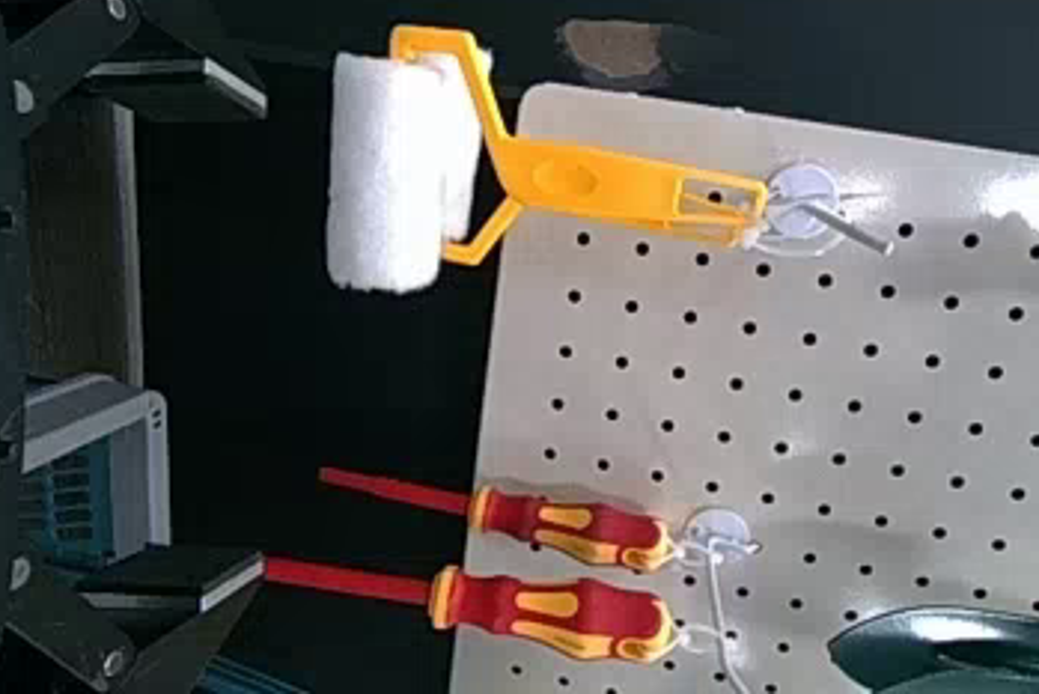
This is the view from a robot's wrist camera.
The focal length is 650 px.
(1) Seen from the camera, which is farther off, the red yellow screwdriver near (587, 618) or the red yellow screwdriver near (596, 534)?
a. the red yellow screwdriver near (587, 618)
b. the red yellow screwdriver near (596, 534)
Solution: b. the red yellow screwdriver near (596, 534)
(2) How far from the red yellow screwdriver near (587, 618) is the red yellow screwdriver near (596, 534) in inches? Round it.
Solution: 2 in.
